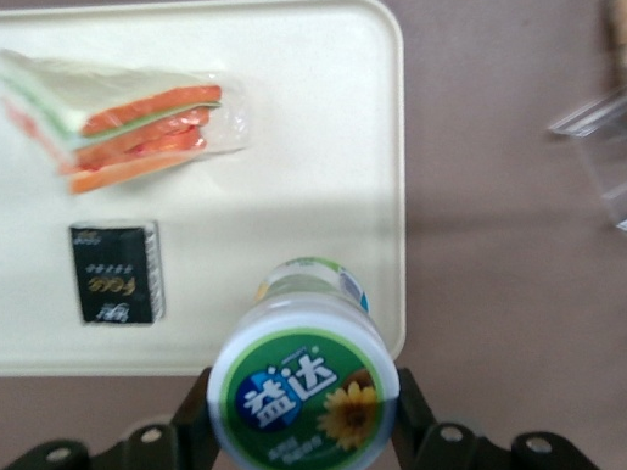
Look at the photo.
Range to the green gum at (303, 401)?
~13.2 centimetres
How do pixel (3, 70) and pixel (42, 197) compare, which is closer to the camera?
Pixel (3, 70)
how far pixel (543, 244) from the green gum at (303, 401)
~26.7 centimetres
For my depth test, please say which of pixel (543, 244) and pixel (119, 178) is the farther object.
Pixel (543, 244)
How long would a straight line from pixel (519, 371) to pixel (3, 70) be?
~41.2 centimetres
